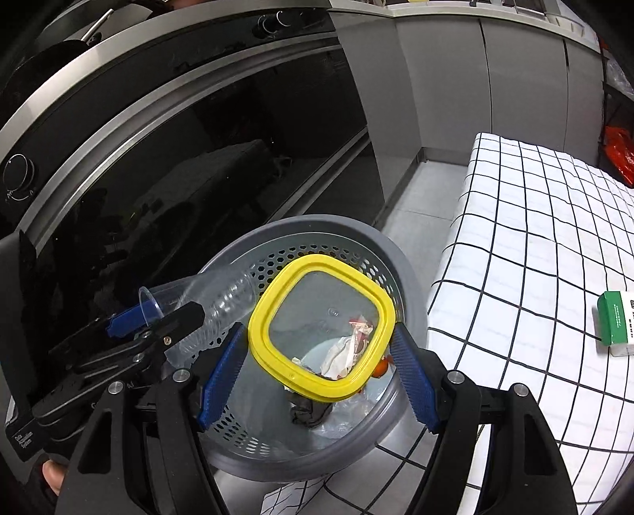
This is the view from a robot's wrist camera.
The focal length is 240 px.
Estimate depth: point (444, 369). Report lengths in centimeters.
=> 7.8 cm
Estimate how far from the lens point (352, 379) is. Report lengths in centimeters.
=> 10.6 cm
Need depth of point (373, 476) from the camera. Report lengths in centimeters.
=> 11.4 cm
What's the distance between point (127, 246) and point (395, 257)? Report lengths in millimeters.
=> 317 mm
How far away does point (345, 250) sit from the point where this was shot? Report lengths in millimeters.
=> 266 mm
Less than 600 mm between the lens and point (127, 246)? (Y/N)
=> Y
